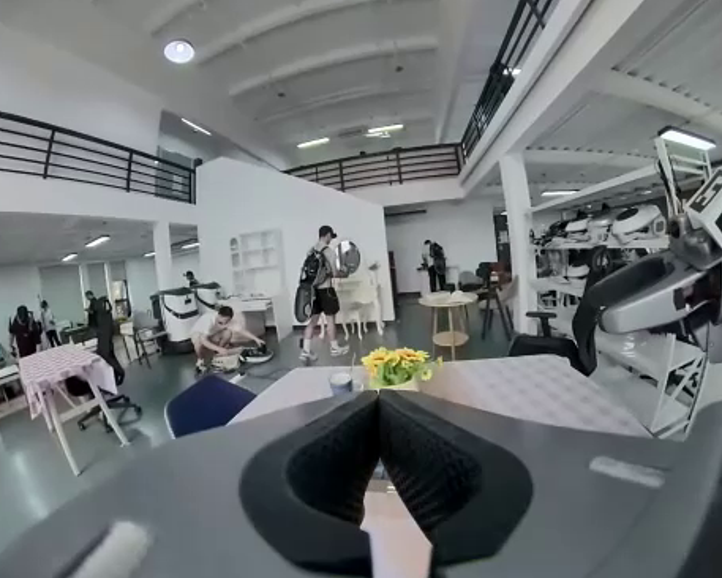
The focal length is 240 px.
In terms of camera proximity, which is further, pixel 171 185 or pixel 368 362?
pixel 171 185

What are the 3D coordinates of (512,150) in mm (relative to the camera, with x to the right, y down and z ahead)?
(1853, -1698, 2322)

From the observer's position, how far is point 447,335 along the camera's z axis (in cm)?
243.9

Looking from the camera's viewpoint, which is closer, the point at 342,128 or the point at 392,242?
the point at 392,242

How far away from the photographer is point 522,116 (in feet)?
5.83

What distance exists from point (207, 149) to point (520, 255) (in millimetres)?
8822

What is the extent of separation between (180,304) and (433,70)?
25.531 ft

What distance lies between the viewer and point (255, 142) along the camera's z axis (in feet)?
21.22

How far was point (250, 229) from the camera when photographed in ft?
13.87

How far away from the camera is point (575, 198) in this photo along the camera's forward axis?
1504 mm

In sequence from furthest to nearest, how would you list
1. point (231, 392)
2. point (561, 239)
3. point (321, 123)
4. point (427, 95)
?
point (321, 123), point (427, 95), point (561, 239), point (231, 392)

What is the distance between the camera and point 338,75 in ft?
15.91

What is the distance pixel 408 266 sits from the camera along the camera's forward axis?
19.538 feet

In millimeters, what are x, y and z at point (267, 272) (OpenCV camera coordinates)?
(-1664, -284, 4133)

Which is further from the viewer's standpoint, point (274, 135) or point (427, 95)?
point (274, 135)

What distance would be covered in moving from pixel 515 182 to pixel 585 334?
221.3 cm

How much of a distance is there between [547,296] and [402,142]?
7.10 m

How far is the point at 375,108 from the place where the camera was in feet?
20.64

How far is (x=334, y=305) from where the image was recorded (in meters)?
2.89

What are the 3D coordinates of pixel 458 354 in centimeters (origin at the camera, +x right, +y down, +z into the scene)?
(109.0, 75.1, 251.4)

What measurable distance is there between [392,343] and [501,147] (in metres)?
3.03

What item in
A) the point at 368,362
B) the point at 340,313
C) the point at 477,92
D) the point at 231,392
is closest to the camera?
the point at 368,362

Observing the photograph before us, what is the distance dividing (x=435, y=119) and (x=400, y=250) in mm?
4952
